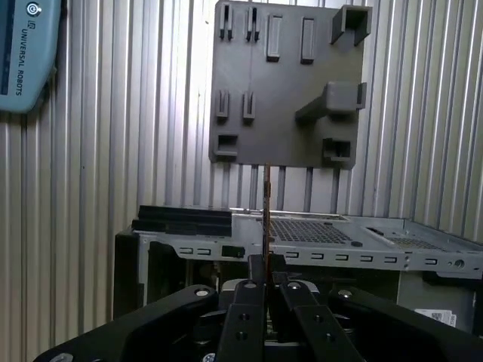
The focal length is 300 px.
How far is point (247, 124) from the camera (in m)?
0.409
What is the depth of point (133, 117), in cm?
40.7
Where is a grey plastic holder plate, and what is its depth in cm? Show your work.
Position in the image: (289, 92)
Edge pixels: (213, 81), (364, 88)
Apparent size = sqrt((364 - 213)**2 + (88 - 81)**2) = 151 px
Real size ~ 19.7 cm
Depth = focal length * real size / apparent size = 300 * 19.7 / 151 = 39.1 cm
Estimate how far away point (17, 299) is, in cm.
42.3
